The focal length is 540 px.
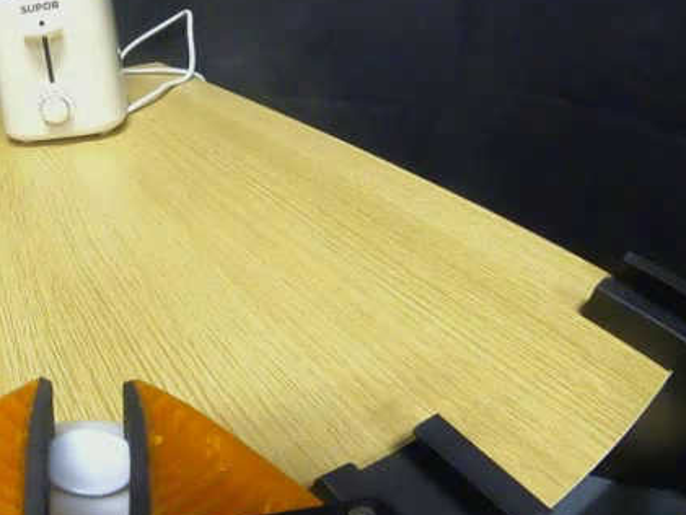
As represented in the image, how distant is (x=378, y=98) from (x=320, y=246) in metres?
0.528

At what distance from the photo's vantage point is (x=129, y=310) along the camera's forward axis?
25.1cm

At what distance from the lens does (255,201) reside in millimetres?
371

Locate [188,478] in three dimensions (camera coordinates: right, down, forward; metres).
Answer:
(-0.027, 0.055, 0.103)

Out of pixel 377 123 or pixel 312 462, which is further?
pixel 377 123

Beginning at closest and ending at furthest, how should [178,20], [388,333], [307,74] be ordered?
[388,333] < [178,20] < [307,74]

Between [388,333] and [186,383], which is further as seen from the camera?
[388,333]

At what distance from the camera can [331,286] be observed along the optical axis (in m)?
0.289

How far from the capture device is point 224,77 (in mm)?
804

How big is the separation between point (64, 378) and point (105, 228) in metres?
0.150

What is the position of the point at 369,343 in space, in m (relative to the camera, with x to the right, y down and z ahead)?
(0.015, 0.046, 0.251)

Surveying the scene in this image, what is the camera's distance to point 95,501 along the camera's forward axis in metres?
0.097

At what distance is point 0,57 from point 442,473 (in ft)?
1.691

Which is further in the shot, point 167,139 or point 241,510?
point 167,139

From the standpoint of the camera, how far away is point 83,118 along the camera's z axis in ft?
1.454

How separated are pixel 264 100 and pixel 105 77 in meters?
0.400

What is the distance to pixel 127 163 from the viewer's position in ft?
1.372

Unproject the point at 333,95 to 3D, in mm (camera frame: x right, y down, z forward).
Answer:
(-4, -277, 789)

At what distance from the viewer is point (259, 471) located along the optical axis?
0.360 ft

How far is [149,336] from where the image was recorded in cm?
23.7

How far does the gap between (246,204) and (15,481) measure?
0.974ft

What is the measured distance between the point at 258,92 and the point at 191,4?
196 millimetres

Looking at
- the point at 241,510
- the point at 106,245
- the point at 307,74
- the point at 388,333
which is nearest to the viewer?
the point at 241,510
